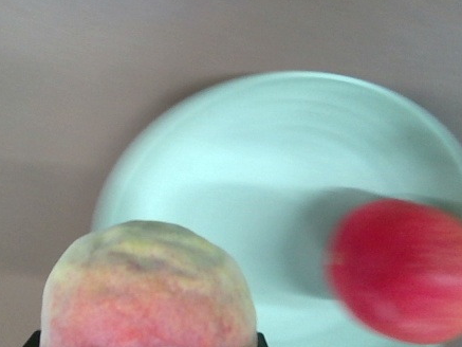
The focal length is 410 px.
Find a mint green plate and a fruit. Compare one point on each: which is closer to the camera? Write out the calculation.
Mint green plate: pixel (258, 161), depth ≈ 24.5 cm
Fruit: pixel (409, 269), depth ≈ 19.4 cm
Comparison: 19.4 < 24.5
Answer: fruit
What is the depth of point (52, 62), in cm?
23.4
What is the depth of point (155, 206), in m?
0.25
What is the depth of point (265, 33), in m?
0.22
